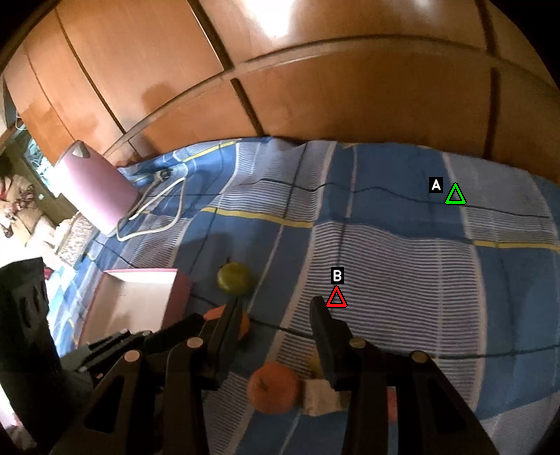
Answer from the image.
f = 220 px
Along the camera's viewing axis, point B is 163 millimetres out.
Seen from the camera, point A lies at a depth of 175 millimetres.
